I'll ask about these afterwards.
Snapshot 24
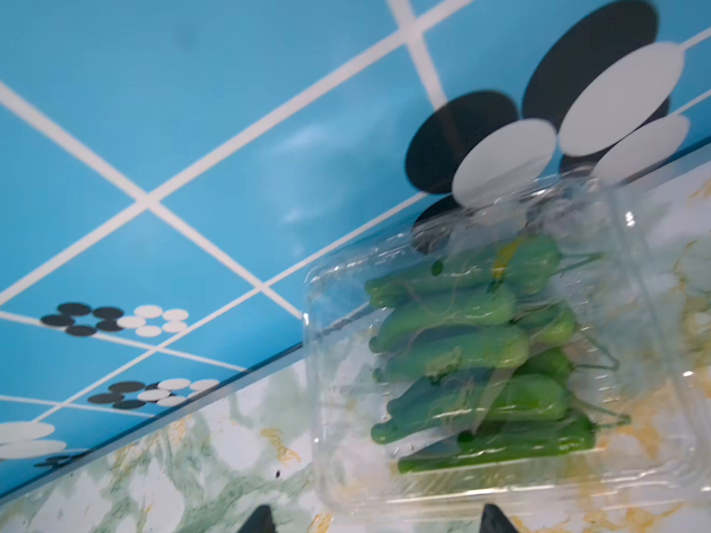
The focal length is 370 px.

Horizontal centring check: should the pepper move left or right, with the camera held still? left
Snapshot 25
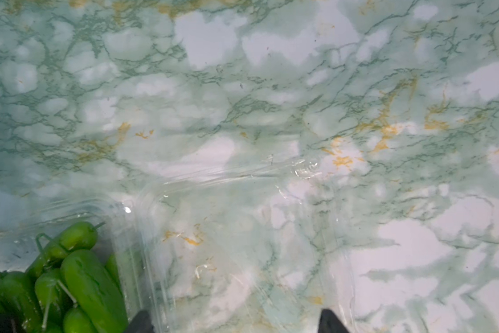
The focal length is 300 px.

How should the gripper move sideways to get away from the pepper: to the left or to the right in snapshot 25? right
